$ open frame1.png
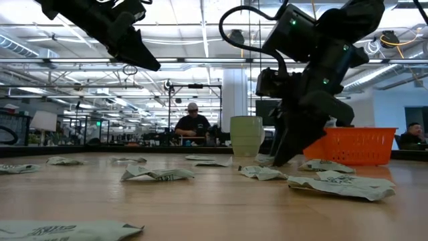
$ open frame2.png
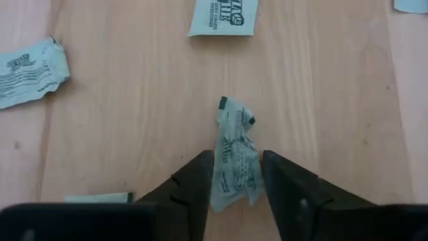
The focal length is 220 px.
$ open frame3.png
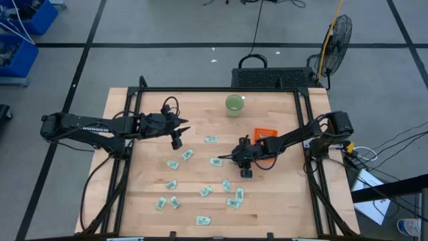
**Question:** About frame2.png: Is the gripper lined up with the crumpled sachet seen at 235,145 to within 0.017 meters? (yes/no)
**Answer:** yes

